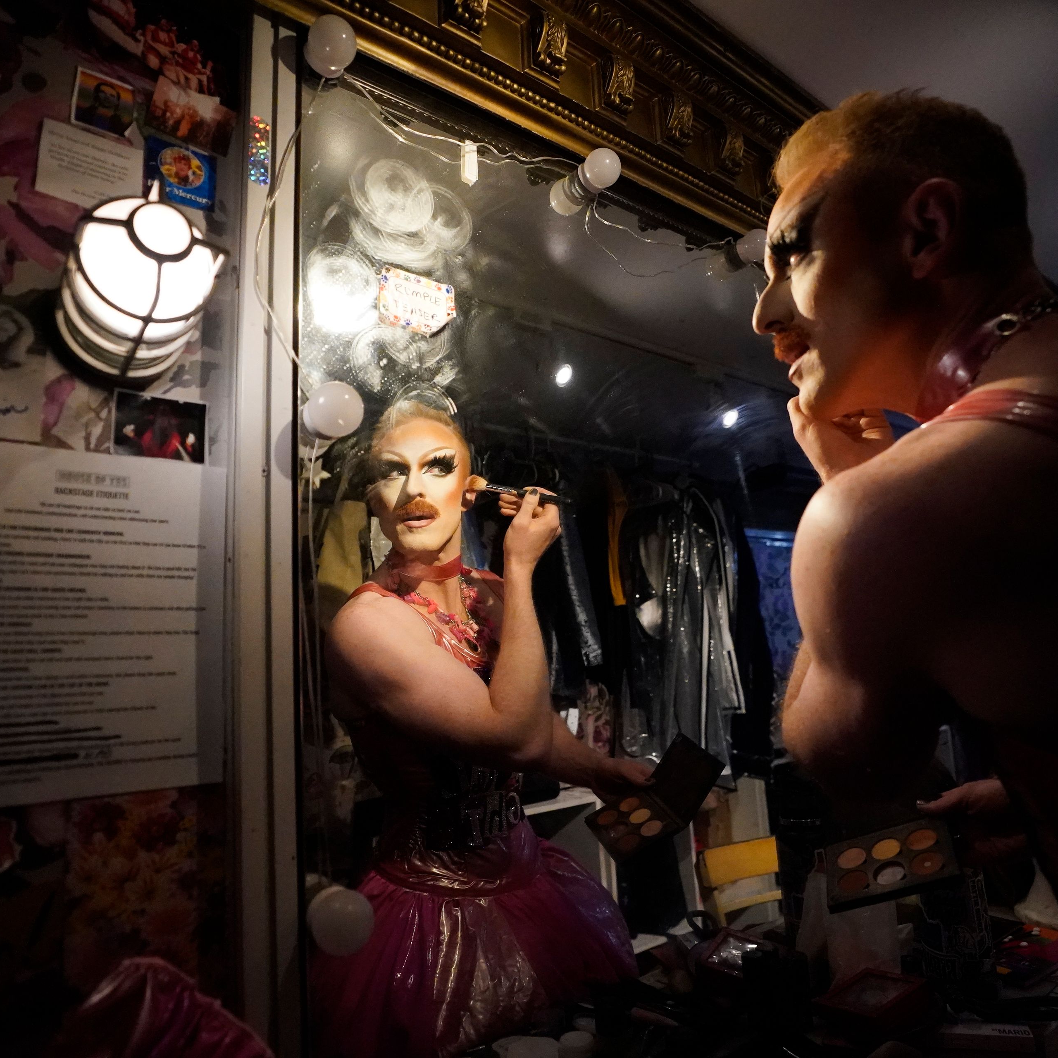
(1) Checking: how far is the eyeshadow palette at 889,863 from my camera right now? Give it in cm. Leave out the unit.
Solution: 80.3
